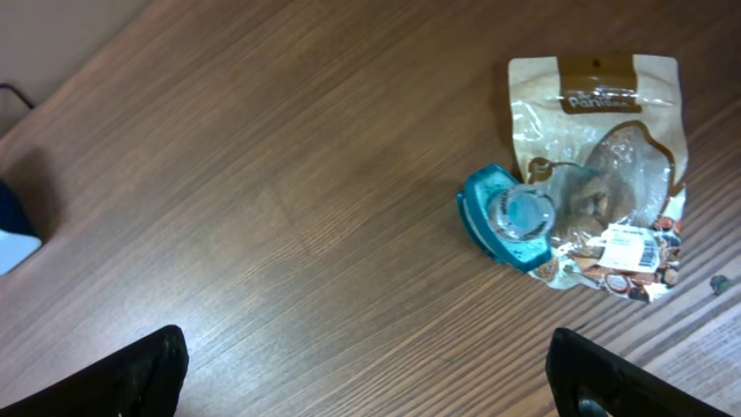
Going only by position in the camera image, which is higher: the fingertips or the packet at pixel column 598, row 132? the packet at pixel column 598, row 132
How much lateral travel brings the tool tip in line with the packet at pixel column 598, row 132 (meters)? 0.204 meters right
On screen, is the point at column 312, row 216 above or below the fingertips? above
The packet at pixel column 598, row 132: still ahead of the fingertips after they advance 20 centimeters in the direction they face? yep
